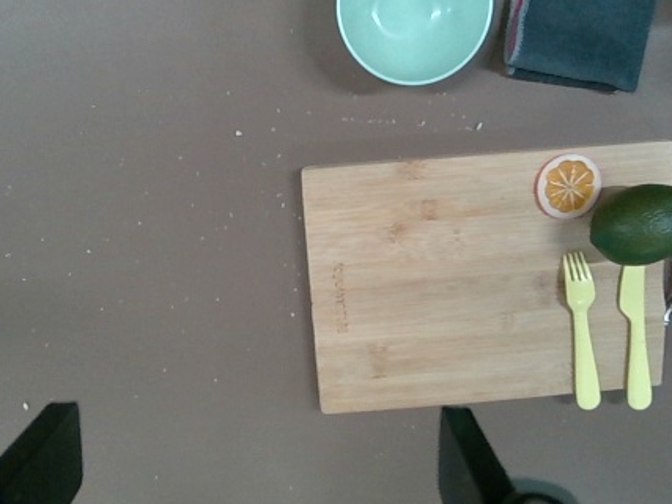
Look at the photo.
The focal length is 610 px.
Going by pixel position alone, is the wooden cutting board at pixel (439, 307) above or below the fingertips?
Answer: above
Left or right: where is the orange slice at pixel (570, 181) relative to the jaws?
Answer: right
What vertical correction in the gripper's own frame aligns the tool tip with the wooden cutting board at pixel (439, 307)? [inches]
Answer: 3.4 down
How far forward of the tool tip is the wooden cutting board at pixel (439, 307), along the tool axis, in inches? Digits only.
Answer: 15.2
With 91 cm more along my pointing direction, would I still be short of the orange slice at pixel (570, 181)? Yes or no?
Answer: no
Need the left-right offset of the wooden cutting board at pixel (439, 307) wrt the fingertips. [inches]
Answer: 5.4 right
